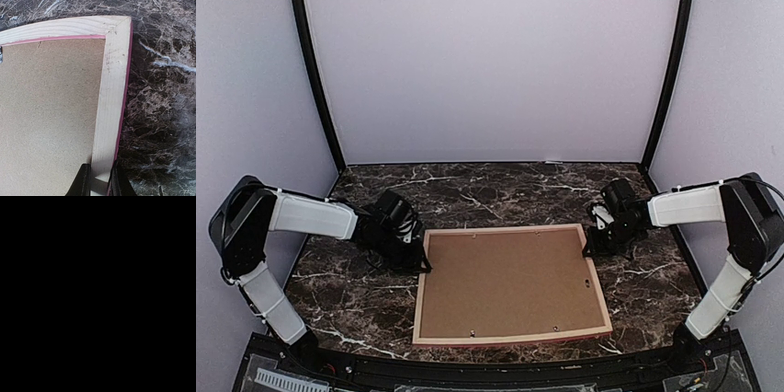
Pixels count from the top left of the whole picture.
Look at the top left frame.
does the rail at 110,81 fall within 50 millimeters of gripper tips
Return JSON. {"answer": false}
